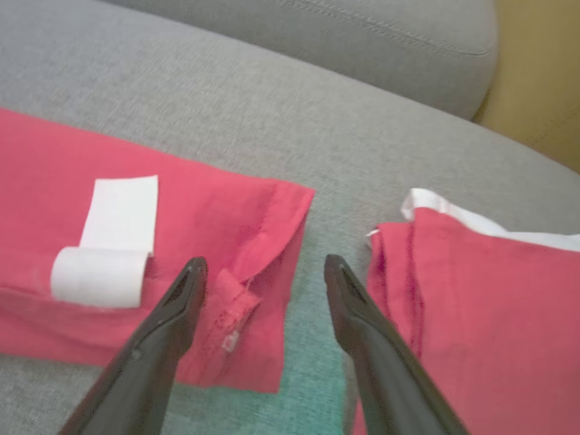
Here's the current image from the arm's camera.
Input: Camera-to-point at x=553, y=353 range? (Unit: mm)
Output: 113 mm
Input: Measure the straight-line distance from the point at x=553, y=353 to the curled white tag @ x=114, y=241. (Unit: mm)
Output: 174 mm
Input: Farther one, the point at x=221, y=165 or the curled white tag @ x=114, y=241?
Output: the point at x=221, y=165
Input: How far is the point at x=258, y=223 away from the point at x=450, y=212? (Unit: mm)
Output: 90 mm
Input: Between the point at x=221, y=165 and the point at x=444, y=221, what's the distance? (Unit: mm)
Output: 110 mm
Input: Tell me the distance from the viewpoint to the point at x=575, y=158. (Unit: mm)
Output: 335 mm
